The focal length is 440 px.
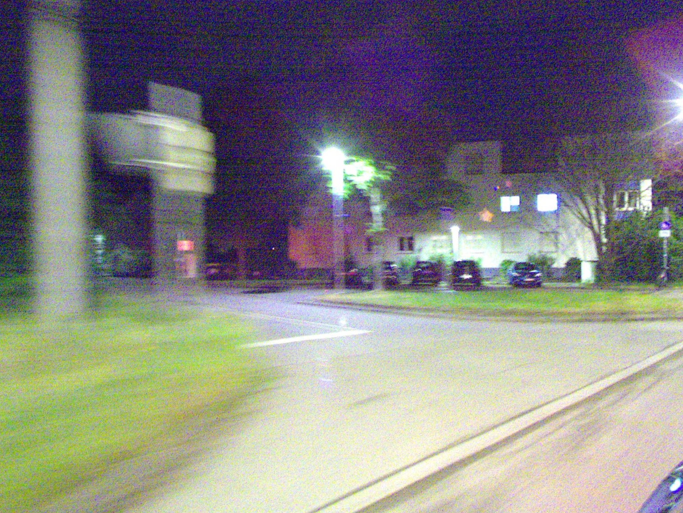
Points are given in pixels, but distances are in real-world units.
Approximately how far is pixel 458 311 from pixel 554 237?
25933 mm

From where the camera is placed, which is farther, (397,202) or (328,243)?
(328,243)

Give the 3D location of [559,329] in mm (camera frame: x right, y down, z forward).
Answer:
(4879, 1567, 10110)

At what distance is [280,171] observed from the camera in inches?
1319

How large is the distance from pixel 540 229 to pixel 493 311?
25.5m

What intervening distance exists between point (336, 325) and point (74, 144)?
7393 millimetres

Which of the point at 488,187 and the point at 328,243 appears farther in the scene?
the point at 328,243

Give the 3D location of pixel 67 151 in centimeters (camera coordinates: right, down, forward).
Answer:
(-437, -161, 691)

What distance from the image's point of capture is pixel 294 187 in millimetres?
32080

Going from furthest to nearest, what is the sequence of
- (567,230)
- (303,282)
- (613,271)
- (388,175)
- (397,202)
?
(567,230)
(303,282)
(613,271)
(397,202)
(388,175)

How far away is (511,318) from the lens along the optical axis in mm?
12459

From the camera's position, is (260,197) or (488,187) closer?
(260,197)

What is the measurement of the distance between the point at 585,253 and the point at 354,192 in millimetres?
21841

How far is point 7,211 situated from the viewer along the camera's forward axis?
10.0 metres

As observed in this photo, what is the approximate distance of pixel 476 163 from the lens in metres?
36.8

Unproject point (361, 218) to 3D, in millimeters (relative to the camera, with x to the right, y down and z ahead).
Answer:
(1709, -3163, 38614)

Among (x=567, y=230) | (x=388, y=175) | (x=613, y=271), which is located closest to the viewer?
(x=388, y=175)

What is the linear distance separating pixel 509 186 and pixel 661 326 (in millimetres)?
27752

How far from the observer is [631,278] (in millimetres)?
26005

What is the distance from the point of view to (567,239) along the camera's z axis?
35.2m

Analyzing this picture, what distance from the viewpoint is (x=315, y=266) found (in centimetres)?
3944

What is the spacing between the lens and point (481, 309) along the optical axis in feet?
43.5

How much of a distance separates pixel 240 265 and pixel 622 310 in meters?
25.6
